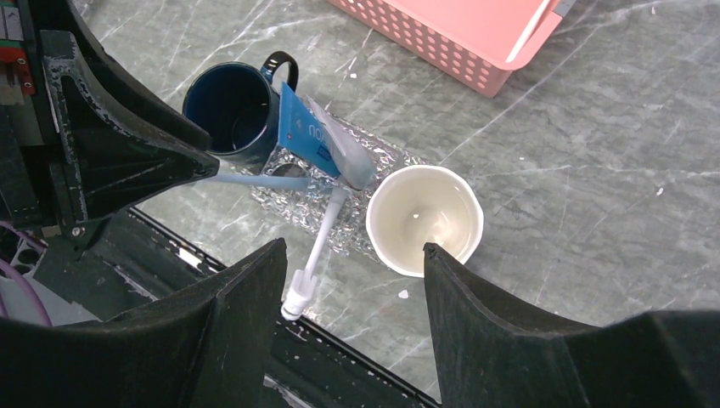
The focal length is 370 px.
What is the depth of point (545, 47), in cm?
38.5
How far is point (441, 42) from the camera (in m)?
0.34
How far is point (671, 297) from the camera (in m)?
0.33
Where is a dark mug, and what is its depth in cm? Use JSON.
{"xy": [231, 105], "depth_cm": 39.4}
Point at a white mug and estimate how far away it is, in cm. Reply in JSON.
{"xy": [424, 208], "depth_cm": 32.1}
